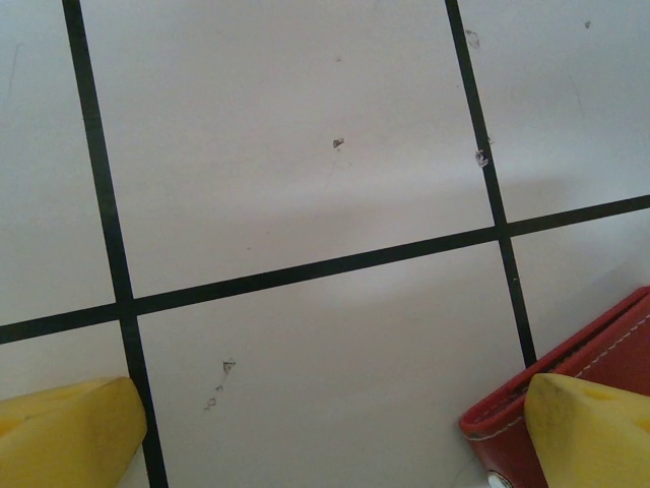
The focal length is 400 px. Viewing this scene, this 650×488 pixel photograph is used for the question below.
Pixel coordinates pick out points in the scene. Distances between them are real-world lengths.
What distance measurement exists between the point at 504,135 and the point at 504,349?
0.06 m

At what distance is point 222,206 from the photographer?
0.325ft

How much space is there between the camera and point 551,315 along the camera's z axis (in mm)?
113

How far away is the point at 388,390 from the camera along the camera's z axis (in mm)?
103

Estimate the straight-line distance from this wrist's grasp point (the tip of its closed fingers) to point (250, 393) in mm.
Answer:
19

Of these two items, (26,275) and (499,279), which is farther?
(499,279)

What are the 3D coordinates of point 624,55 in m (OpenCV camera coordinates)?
(0.094, -0.060, 0.124)

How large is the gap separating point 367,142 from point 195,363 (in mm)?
71

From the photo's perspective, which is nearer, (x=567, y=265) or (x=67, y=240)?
(x=67, y=240)

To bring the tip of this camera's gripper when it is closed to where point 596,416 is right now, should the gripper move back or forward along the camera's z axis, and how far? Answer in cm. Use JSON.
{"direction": "back", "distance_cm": 2.2}

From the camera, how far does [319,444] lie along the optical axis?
0.10 meters

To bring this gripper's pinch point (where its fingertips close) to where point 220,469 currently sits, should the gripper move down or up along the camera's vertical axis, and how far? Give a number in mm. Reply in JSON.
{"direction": "down", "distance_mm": 19}

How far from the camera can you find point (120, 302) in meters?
0.09

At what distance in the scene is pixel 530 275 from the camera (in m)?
0.11

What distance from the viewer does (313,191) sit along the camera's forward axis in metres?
0.10

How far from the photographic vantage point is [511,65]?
11.7 cm

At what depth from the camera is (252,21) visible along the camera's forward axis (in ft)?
0.34

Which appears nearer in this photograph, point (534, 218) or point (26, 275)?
point (26, 275)

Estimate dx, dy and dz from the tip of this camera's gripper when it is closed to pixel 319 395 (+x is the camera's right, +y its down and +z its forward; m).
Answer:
(-0.002, 0.003, 0.006)

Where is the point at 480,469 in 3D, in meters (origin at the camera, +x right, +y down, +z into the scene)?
(0.042, 0.059, 0.106)

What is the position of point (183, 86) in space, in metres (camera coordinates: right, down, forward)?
(-0.035, -0.040, 0.100)

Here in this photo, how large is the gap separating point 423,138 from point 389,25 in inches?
1.30

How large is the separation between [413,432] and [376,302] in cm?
3.5

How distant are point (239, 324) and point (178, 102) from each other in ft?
0.19
